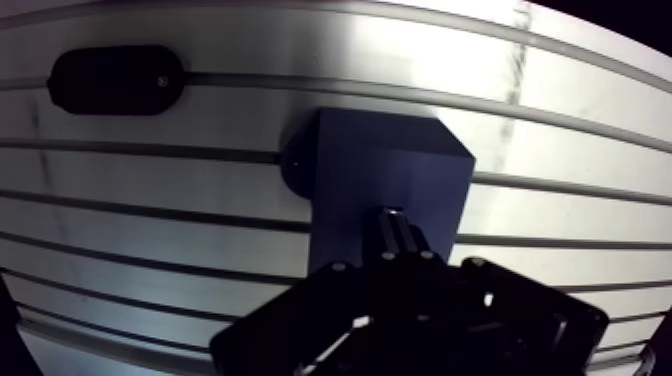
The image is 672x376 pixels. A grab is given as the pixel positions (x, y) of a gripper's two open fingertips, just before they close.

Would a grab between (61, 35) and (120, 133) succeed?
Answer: Yes

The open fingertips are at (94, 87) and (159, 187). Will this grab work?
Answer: No

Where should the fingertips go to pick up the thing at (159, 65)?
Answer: [[98, 28], [100, 128]]

